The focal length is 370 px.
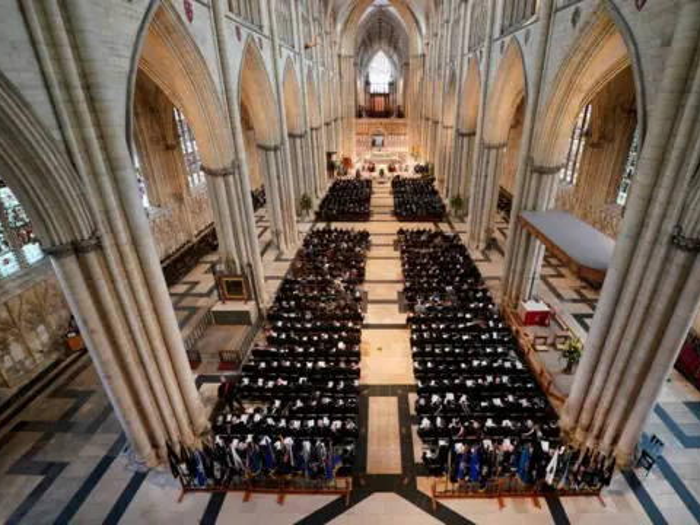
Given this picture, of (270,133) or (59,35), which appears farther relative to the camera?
(270,133)

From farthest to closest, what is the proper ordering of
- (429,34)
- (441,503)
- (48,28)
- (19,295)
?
(429,34) > (19,295) > (441,503) > (48,28)

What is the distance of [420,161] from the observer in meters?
46.2

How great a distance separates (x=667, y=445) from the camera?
29.5 ft

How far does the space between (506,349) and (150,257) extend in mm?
10677

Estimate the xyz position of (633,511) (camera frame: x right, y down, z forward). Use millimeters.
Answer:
(6236, 5452, 7627)

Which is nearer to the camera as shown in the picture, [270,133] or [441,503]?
[441,503]

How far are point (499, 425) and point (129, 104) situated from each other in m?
11.1

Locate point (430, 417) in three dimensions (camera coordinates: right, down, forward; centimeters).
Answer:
(218, 410, 966)

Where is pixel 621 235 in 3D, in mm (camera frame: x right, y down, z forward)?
(5624, -556, 7193)

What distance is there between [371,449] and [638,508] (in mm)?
6122

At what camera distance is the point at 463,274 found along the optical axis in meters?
16.5

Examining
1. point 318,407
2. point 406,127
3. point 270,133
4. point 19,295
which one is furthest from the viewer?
point 406,127

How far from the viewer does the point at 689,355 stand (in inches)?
438

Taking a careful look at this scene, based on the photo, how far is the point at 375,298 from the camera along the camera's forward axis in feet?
54.9

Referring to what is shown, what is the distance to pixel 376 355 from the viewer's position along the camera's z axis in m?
13.0

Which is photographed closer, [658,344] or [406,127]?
[658,344]

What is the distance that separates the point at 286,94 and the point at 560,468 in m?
24.3

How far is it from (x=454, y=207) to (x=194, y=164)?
57.0ft

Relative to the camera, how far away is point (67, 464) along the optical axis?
9.84m

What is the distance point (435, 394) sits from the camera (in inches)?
412

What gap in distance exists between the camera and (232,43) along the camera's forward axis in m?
14.0

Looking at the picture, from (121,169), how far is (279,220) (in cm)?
1373
